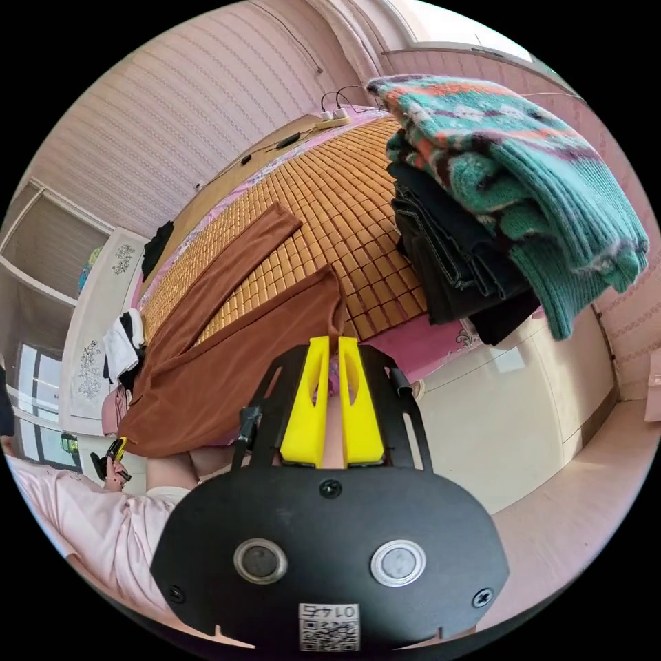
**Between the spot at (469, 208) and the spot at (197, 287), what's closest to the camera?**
the spot at (469, 208)

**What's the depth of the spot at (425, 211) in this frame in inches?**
7.3 inches

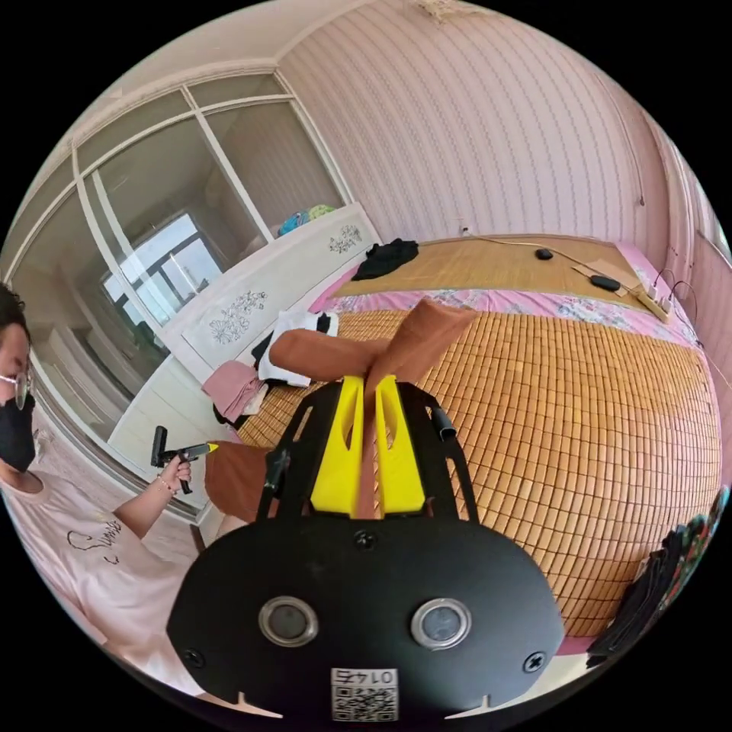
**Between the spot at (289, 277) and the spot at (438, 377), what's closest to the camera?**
the spot at (438, 377)

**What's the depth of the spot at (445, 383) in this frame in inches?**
23.4 inches

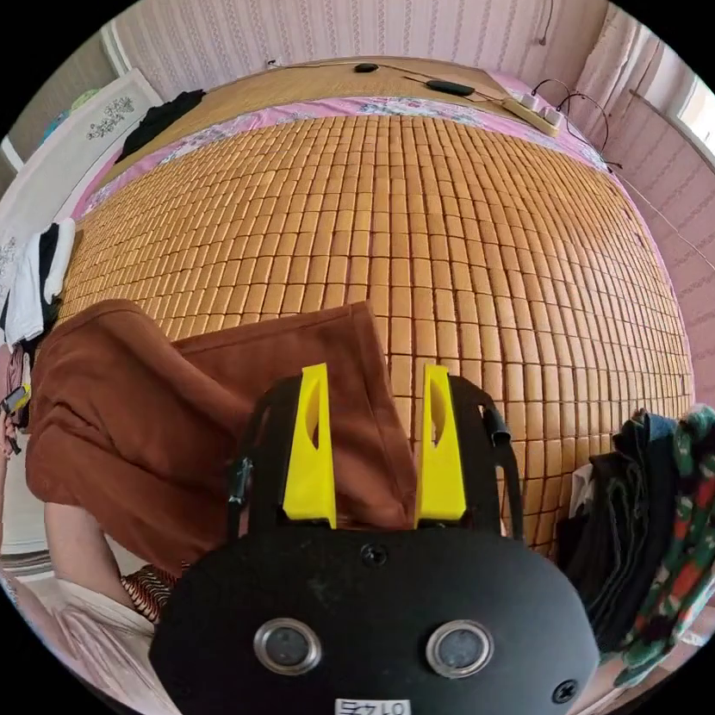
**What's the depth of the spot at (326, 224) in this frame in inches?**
11.6 inches

